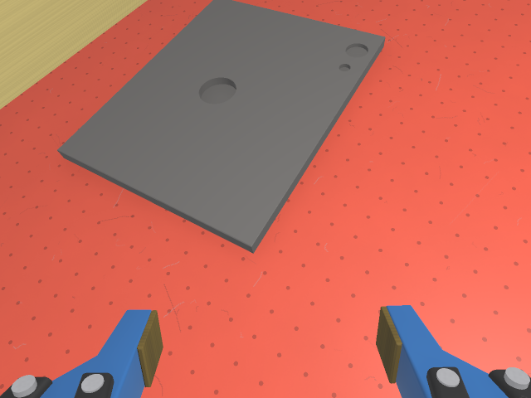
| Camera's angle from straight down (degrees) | 33 |
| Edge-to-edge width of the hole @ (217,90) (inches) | 1.2 |
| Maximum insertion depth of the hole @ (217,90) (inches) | 0.3 |
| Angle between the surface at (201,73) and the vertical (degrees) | 90 |
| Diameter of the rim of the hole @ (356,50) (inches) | 0.7 |
